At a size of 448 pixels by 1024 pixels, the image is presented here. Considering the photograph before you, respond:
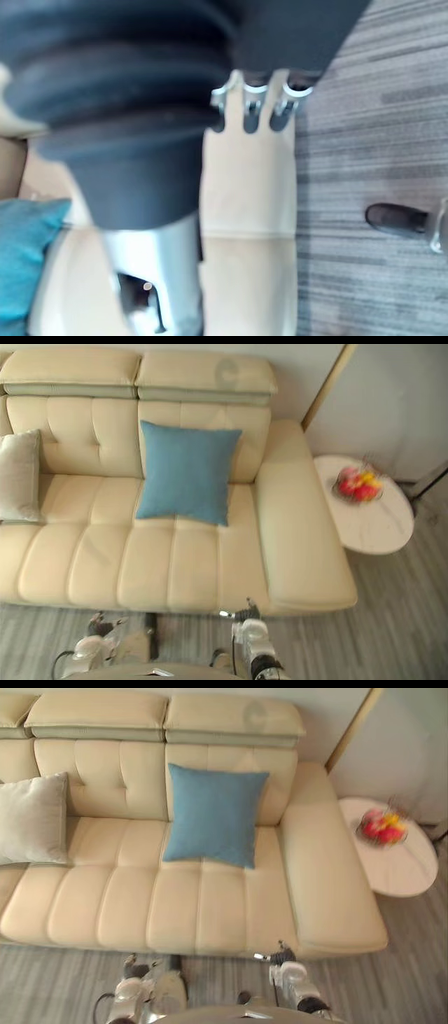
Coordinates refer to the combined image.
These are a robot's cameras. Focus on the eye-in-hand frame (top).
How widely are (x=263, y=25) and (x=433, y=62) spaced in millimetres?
736

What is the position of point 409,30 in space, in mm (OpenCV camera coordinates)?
(517, -395, 554)

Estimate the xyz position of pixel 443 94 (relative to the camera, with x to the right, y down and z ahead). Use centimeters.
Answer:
(54.0, -19.3, 49.1)

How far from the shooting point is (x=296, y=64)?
75mm

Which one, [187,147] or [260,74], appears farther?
[260,74]

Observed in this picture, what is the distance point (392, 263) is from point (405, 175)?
0.205 meters

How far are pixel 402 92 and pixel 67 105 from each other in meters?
0.725

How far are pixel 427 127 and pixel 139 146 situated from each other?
0.693 meters

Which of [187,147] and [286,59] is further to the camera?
[286,59]

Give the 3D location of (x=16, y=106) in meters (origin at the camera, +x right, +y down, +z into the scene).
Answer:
(-0.048, -0.016, 0.049)

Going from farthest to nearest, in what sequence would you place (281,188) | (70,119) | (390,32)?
(390,32), (281,188), (70,119)

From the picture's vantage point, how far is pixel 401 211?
18.61 inches

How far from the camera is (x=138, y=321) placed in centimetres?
6.5

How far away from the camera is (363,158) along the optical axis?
1.766 ft

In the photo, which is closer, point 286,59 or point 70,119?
point 70,119

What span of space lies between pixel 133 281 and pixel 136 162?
0.037 meters

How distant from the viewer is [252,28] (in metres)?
0.061

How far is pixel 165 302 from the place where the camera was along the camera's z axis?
0.204 feet

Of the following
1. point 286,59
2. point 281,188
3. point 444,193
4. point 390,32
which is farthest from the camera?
point 390,32

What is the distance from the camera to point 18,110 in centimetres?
5.0

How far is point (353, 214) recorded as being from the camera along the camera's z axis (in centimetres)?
52.4

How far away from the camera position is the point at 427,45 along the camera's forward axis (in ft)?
1.725
